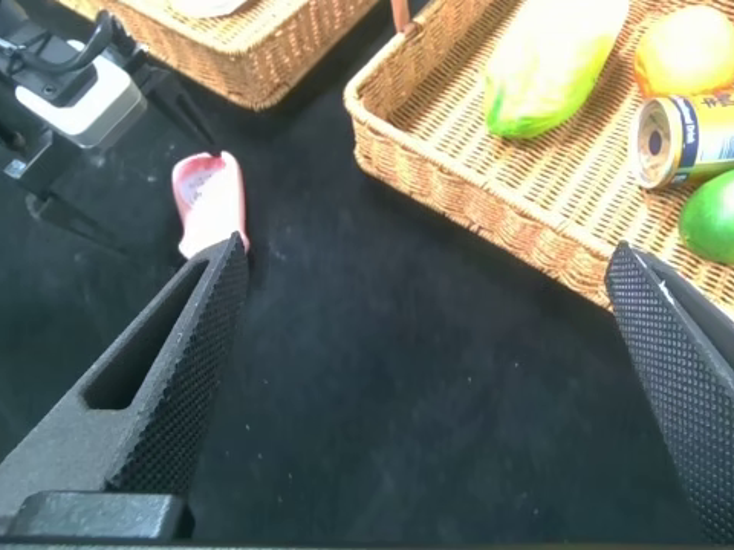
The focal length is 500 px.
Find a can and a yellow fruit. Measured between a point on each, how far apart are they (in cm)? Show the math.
Can: pixel (701, 135), depth ≈ 33.5 cm
Yellow fruit: pixel (690, 46), depth ≈ 36.8 cm
Difference across the image ≈ 7.8 cm
Depth difference = 36.8 − 33.5 = 3.3 cm
Distance = √(difference across the image² + depth difference²) = √(7.8² + 3.3²) = 8.5 cm
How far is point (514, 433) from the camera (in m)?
0.33
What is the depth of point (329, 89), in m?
0.46
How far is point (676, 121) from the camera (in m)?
0.34
